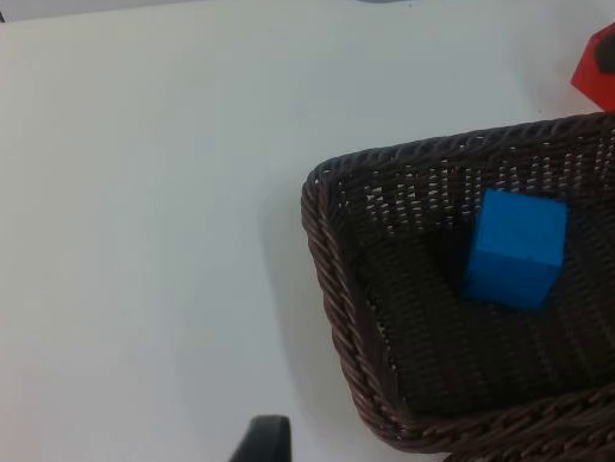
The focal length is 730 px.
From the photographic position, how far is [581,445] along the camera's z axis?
36.6 cm

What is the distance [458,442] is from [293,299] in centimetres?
15.9

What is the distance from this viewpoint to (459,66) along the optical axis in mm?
604

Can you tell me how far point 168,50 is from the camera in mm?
605

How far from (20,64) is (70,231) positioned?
0.170 meters

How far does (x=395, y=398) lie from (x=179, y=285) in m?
0.177

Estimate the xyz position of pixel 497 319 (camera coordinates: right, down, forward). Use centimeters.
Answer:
(12.0, 5.6, 45.6)

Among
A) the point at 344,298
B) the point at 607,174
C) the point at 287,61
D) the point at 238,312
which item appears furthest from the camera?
the point at 287,61

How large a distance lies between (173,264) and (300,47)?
22.8 centimetres

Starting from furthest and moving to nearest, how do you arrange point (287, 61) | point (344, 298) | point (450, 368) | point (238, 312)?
point (287, 61)
point (238, 312)
point (450, 368)
point (344, 298)

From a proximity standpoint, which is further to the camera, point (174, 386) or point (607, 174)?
point (607, 174)

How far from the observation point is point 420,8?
64.1 centimetres

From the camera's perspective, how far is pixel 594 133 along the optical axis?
18.90 inches

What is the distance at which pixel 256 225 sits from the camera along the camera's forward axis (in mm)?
511

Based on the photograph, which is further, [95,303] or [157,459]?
[95,303]

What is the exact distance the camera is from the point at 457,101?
58.1cm

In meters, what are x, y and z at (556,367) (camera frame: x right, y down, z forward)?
(0.150, 0.082, 0.439)

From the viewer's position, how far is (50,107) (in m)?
0.567

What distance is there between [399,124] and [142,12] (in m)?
0.241

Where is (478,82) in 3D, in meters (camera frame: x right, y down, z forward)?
(0.137, -0.119, 0.593)

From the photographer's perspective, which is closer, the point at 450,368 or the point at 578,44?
the point at 450,368

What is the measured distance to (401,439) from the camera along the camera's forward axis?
0.359m

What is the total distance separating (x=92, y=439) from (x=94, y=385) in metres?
0.034
